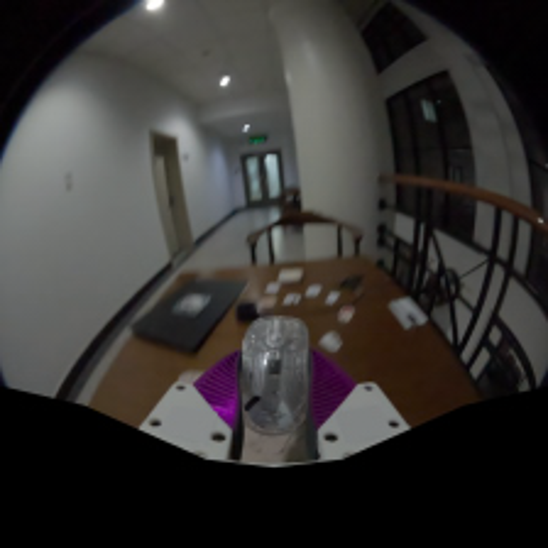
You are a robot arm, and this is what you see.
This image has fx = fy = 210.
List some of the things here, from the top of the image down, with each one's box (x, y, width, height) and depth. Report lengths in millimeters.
- glass double door: [242, 152, 42, 54], 6143 mm
- wooden chair: [247, 210, 115, 54], 1410 mm
- black laptop: [132, 279, 115, 73], 481 mm
- small white card: [264, 281, 17, 15], 612 mm
- small white card: [306, 284, 17, 14], 562 mm
- small white card: [284, 294, 17, 12], 541 mm
- small white card: [389, 298, 39, 32], 426 mm
- small white card: [320, 330, 22, 22], 389 mm

